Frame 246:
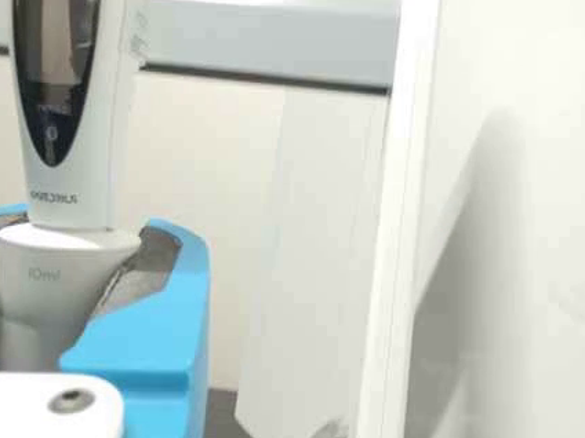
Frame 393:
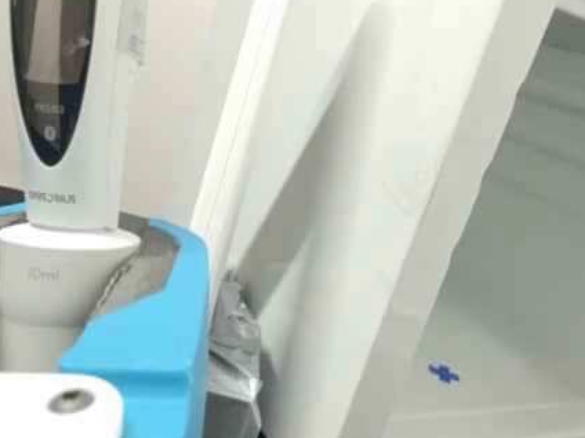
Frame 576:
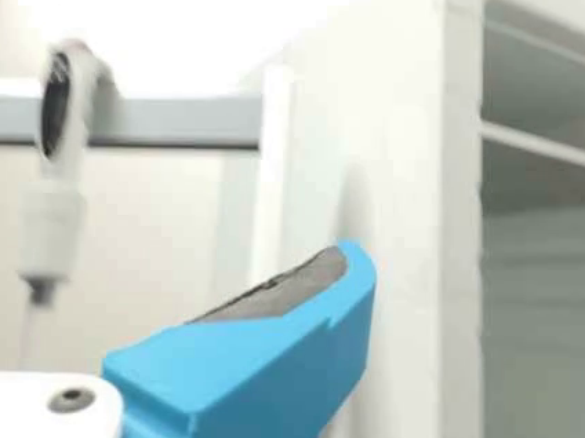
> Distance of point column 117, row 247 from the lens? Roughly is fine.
1.23 m
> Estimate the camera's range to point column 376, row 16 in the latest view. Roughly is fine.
0.43 m
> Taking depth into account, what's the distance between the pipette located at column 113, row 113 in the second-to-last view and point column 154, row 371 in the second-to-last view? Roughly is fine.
0.05 m
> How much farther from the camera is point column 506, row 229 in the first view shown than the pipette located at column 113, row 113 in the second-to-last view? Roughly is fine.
0.23 m
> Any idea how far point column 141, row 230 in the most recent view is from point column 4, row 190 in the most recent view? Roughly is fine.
0.35 m
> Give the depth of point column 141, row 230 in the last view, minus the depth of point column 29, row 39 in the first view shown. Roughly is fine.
1.13 m
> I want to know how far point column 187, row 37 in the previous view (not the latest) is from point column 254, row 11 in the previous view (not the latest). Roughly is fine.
0.88 m
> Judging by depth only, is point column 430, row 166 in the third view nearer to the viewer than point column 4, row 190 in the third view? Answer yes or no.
yes
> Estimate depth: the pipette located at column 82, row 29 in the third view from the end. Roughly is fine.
0.10 m
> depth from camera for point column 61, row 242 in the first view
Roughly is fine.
0.10 m
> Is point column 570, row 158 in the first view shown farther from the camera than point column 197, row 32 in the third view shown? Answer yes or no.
no
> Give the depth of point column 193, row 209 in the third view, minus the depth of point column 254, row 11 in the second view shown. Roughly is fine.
0.92 m
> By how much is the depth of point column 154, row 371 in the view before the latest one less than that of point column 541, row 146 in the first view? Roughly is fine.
0.24 m
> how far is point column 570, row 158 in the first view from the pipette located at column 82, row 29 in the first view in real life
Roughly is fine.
0.27 m
